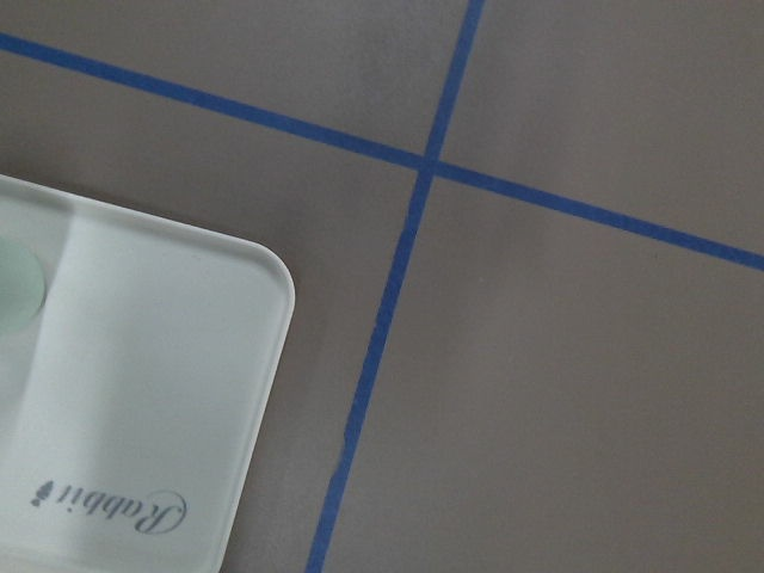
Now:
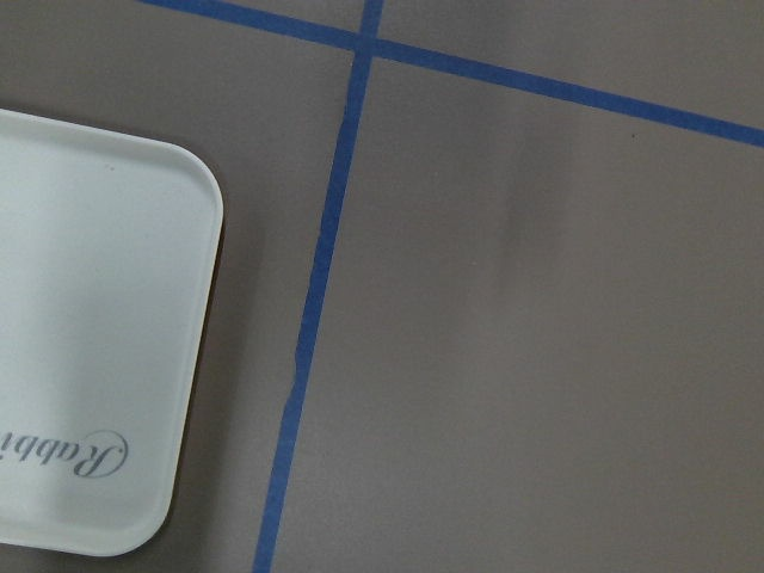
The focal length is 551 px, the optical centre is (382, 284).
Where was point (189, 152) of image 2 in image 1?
[269, 250]
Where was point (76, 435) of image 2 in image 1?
[141, 493]
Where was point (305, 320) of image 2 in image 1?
[355, 402]
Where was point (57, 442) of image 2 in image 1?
[123, 499]
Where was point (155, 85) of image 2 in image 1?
[244, 186]
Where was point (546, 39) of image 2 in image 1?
[582, 172]
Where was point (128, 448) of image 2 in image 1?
[186, 508]
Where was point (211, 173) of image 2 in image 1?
[287, 269]
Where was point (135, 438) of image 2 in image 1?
[194, 500]
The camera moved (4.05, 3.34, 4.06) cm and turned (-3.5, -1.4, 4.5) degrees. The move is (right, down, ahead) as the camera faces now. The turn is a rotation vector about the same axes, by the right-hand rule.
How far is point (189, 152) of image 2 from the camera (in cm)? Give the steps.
Match in image 1: (269, 250)
Lens distortion: small
Corrected for the turn = (269, 250) rotated by (3.5, 1.4, -4.5) degrees = (279, 225)
Parallax in x = 279 - 189 = 90 px
Pixels from centre = 279 - 382 = -103 px
Depth = (focal length * move right - pixels from centre * move ahead) / parallax = (551 * 4.05 - (-103) * 4.06) / 90 = (2231.55 - (-418.18)) / 90 = 2649.73 / 90 = 29.4 cm
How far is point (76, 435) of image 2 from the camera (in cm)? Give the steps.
Match in image 1: (141, 493)
Lens distortion: small
Corrected for the turn = (141, 493) rotated by (3.5, 1.4, -4.5) degrees = (177, 471)
Parallax in x = 177 - 76 = 101 px
Pixels from centre = 177 - 382 = -205 px
Depth = (focal length * move right - pixels from centre * move ahead) / parallax = (551 * 4.05 - (-205) * 4.06) / 101 = (2231.55 - (-832.3)) / 101 = 3063.85 / 101 = 30.3 cm
